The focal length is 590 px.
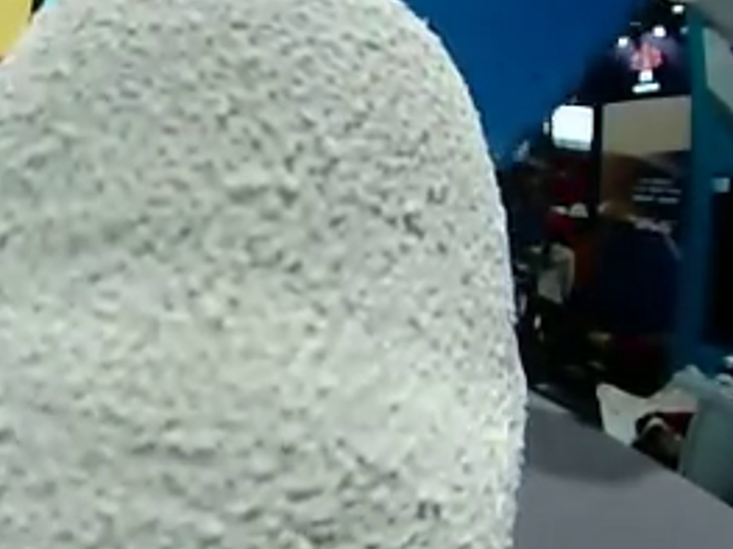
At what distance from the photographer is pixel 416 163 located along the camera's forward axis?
0.06 metres

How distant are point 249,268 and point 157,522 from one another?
22 mm

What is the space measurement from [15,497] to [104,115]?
0.112 ft

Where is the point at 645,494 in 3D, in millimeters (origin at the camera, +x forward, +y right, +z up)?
(302, 172, -114)

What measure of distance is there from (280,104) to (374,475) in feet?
0.11

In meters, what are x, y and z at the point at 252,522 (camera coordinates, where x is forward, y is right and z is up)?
(0.044, -0.009, -0.020)

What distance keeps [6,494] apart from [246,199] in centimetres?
3.2

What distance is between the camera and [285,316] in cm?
5.0

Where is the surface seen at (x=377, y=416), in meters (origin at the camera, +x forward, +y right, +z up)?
(0.051, 0.001, -0.012)

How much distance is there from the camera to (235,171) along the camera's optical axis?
0.164 ft

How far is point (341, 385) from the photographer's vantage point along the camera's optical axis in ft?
0.16

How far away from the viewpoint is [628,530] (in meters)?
0.25

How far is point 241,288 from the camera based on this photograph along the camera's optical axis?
4.9 cm

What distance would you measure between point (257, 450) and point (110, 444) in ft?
0.04

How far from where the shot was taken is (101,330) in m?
0.04

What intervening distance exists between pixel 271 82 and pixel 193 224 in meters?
0.02

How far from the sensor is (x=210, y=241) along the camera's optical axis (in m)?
0.05

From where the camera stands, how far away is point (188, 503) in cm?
4.2
